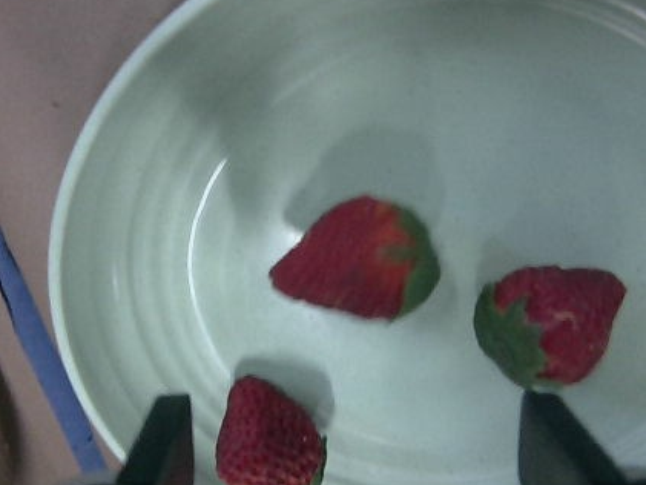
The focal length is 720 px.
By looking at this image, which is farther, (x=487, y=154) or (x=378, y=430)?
(x=378, y=430)

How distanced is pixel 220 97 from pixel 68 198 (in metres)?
0.04

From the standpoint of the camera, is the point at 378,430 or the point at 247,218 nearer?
the point at 247,218

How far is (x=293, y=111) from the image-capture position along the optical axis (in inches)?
6.88

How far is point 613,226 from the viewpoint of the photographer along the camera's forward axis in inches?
7.32

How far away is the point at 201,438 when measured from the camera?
21.5cm

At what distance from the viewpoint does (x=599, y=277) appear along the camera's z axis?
0.611ft

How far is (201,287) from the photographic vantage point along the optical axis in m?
0.20

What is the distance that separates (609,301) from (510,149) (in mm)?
46

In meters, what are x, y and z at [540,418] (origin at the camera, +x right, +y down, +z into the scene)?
(0.042, 0.034, 0.137)

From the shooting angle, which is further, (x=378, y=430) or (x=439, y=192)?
(x=378, y=430)

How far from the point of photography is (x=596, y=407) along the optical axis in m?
0.21

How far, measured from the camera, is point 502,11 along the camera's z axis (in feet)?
0.51

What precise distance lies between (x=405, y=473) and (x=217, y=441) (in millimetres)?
61

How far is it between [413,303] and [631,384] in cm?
7.0

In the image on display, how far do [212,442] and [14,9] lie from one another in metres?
0.13

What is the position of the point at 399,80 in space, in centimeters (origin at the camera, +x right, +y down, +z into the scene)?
(1.8, -3.8, 17.0)

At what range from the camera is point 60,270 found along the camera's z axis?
0.17 m

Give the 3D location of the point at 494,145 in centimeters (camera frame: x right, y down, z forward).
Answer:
(4.2, -2.4, 17.8)

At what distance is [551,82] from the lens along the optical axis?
167 millimetres

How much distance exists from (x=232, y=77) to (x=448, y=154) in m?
0.06
